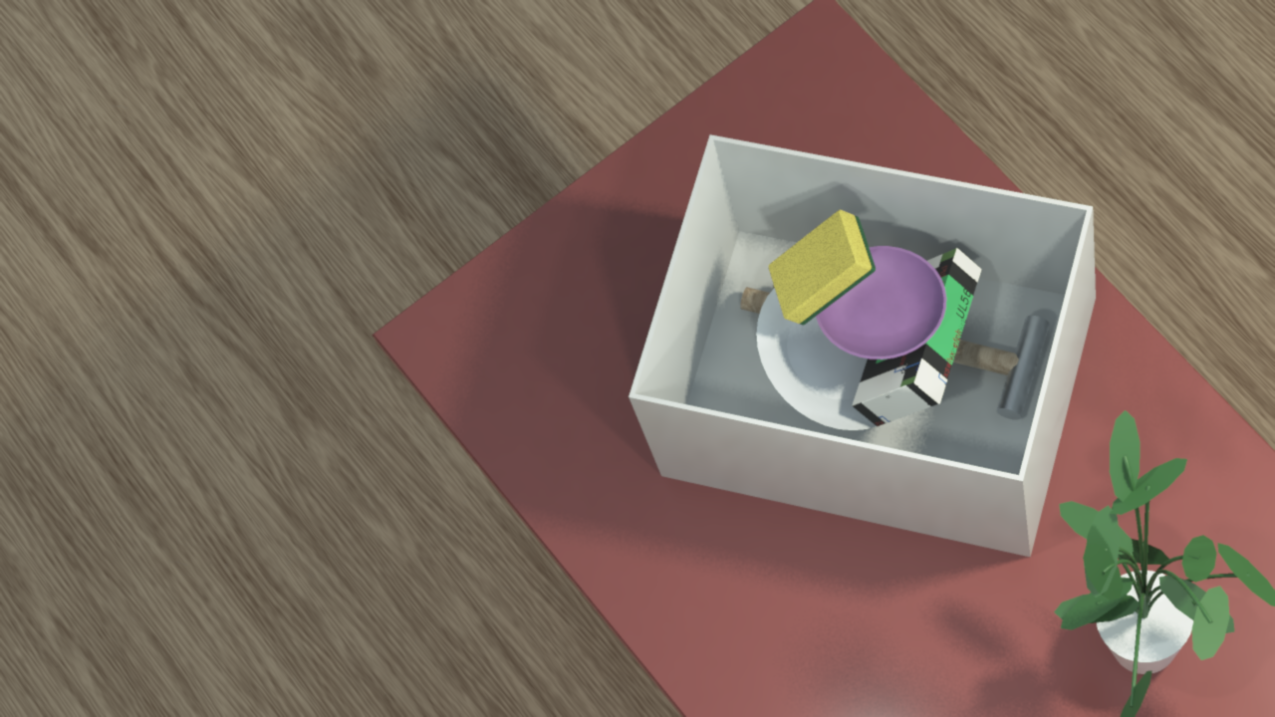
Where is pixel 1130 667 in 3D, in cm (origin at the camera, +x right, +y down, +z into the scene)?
(49.2, 30.9, 290.0)

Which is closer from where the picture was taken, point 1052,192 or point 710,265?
point 710,265

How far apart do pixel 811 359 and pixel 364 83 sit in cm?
136.4

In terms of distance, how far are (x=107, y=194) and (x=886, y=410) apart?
63.70 inches

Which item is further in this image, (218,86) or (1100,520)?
(218,86)

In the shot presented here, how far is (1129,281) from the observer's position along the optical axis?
389.5 cm

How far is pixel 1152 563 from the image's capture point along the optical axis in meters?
2.826

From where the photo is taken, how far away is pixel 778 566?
9.937 ft

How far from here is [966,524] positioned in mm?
2953

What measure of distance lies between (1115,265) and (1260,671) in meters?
1.094

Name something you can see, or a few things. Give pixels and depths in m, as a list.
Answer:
- sponge [822, 267]: 2.941 m

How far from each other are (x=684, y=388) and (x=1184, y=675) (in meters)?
0.602

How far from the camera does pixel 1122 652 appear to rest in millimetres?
2847

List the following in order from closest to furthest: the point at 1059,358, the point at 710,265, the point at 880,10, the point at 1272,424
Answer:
the point at 1059,358, the point at 710,265, the point at 1272,424, the point at 880,10

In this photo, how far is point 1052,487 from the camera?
3.016 m

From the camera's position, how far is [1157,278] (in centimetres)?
389.0

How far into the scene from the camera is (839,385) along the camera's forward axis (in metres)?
3.035

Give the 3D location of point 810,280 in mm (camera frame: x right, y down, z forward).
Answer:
(176, -79, 2949)
